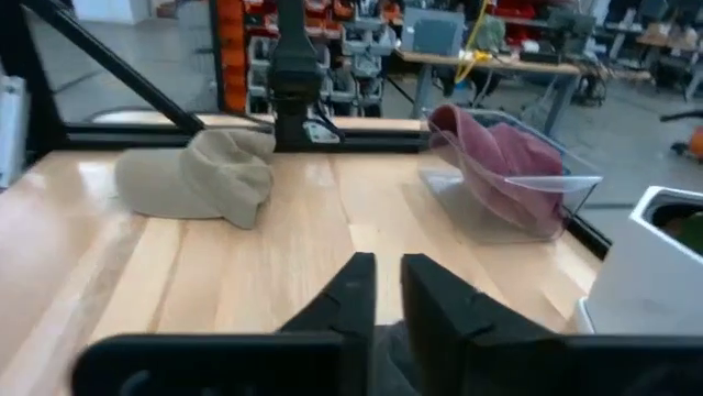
- The distance from the gripper fingertips to the hat at (205,180) is what?
(A) 508 millimetres (B) 360 millimetres
- B
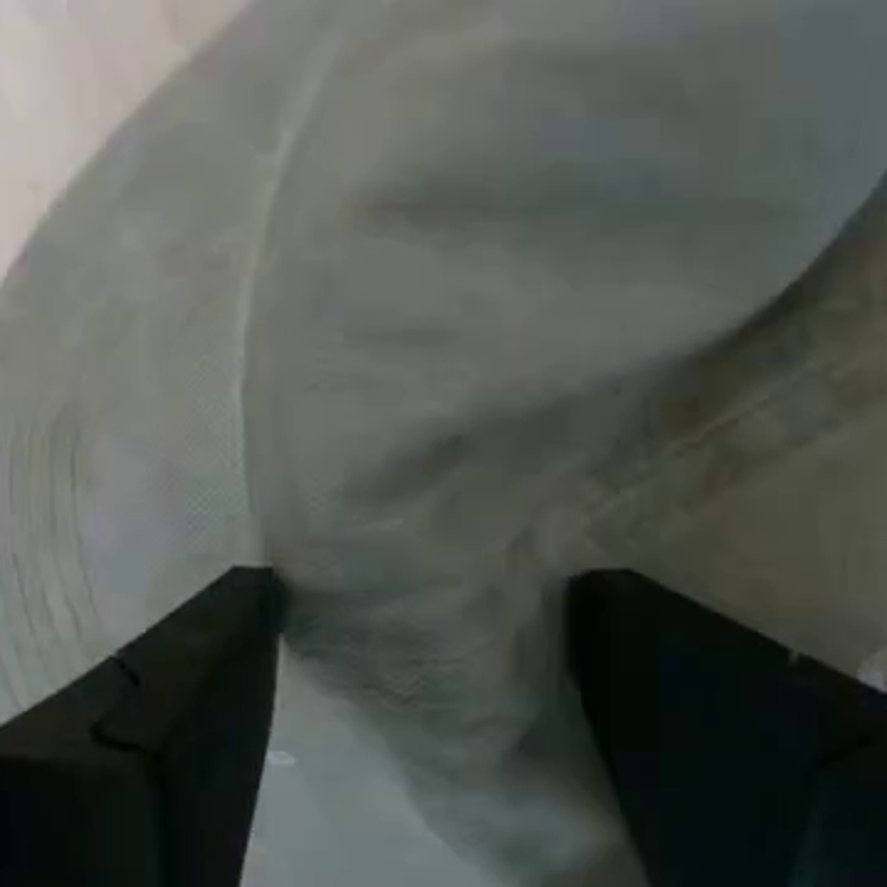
- The distance from the gripper fingertips to the grey fabric at (438,342) is what?
(A) 35 millimetres (B) 17 millimetres
- A
